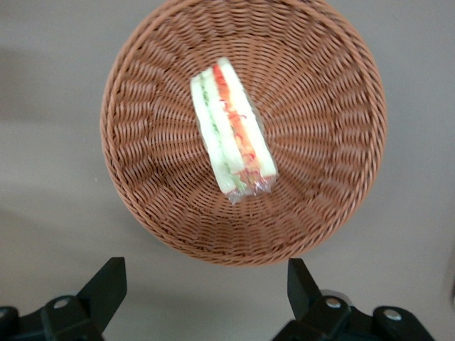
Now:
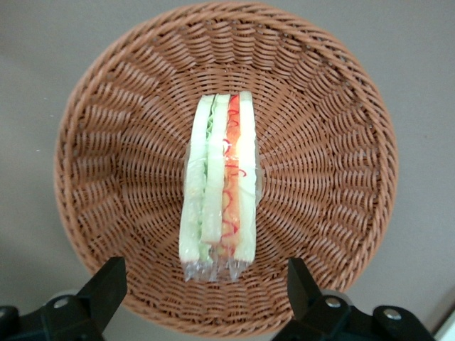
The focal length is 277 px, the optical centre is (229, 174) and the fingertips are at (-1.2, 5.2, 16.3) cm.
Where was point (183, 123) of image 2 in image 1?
[187, 107]
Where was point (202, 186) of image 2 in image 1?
[218, 139]
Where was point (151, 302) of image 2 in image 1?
[226, 252]
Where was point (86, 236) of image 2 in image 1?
[157, 221]
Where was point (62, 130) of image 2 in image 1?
[106, 151]
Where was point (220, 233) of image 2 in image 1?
[242, 163]
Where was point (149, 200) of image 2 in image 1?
[190, 178]
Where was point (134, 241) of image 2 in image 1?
[193, 215]
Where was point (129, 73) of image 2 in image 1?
[131, 88]
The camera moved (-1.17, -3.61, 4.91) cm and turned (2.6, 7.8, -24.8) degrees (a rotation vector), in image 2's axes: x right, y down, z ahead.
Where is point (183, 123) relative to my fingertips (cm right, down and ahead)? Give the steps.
In image 1: (187, 107)
Lens distortion: small
With the camera's turn undone = (187, 107) rotated by (-2.6, -7.8, 24.8) degrees = (179, 99)
Disparity in y = 99 − 123 = -24 px
Pixels from centre = 99 − 174 = -75 px
Depth = (focal length × move down − pixels from centre × move ahead) / disparity = (277 × (-3.61) − (-75) × 4.91) / (-24) = (-999.97 − (-368.25)) / (-24) = -631.72 / (-24) = 26.3 cm
Right of the camera = (x − centre x) × depth / focal length = (183 − 229) × 26.3 / 277 = -4.4 cm
Down from the camera = (y − centre y) × depth / focal length = (123 − 174) × 26.3 / 277 = -4.8 cm
From the fingertips = (right, down, depth) − fingertips = (-4.4, -4.8, 26.3) − (-1.2, 5.2, 16.3) = (-3.2, -10.0, 10.0) cm
Between the fingers? no
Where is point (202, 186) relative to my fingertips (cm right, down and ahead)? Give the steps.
In image 1: (218, 139)
Lens distortion: small
With the camera's turn undone = (218, 139) rotated by (-2.6, -7.8, 24.8) degrees = (194, 142)
Disparity in y = 142 − 186 = -44 px
Pixels from centre = 142 − 174 = -32 px
Depth = (focal length × move down − pixels from centre × move ahead) / disparity = (277 × (-3.61) − (-32) × 4.91) / (-44) = (-999.97 − (-157.12)) / (-44) = -842.85 / (-44) = 19.2 cm
Right of the camera = (x − centre x) × depth / focal length = (202 − 229) × 19.2 / 277 = -1.9 cm
Down from the camera = (y − centre y) × depth / focal length = (186 − 174) × 19.2 / 277 = 0.8 cm
From the fingertips = (right, down, depth) − fingertips = (-1.9, 0.8, 19.2) − (-1.2, 5.2, 16.3) = (-0.7, -4.4, 2.9) cm
Between the fingers? no
